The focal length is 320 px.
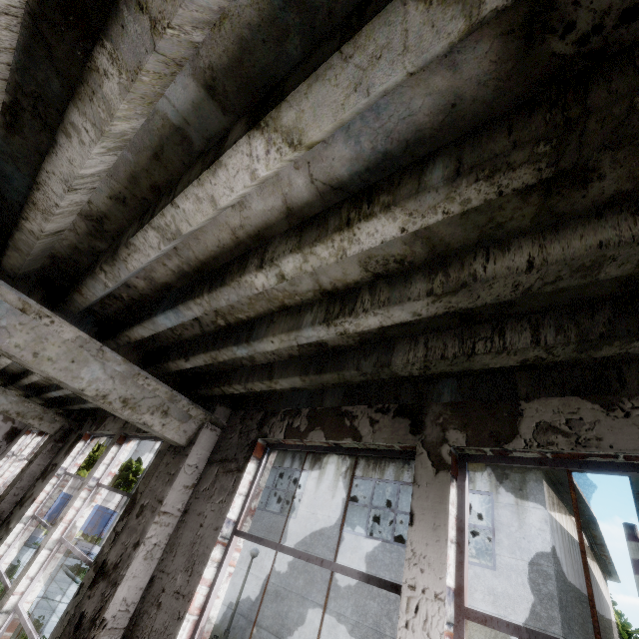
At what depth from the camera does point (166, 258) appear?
2266 millimetres

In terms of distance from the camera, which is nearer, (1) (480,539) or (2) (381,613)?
(2) (381,613)

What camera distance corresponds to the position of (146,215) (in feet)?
6.25

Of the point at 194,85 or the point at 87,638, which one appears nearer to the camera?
the point at 194,85

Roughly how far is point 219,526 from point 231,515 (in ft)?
0.41

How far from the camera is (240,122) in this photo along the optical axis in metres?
1.35

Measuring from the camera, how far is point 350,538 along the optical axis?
12.1 metres

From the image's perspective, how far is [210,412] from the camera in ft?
12.1

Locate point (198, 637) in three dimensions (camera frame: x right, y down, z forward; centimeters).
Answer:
(-94, 245, 246)

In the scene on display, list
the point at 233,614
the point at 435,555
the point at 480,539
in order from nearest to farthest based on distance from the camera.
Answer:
the point at 435,555, the point at 233,614, the point at 480,539

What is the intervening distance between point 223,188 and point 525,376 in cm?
211

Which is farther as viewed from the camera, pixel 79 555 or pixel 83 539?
pixel 83 539

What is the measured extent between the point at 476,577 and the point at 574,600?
3436mm

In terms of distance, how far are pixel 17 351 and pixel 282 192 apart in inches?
108

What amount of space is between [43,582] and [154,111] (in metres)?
6.42

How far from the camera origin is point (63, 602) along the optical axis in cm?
1145

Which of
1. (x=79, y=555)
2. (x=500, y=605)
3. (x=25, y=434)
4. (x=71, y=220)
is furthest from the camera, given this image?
(x=25, y=434)

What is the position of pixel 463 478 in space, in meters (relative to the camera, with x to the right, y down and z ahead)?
(0.92, 1.02, 2.04)

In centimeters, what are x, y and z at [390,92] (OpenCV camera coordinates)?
(26, -82, 115)

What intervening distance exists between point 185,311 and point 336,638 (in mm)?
13141

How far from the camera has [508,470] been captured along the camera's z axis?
10.5 metres

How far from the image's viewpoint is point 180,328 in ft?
9.97

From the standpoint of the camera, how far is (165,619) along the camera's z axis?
8.42 feet
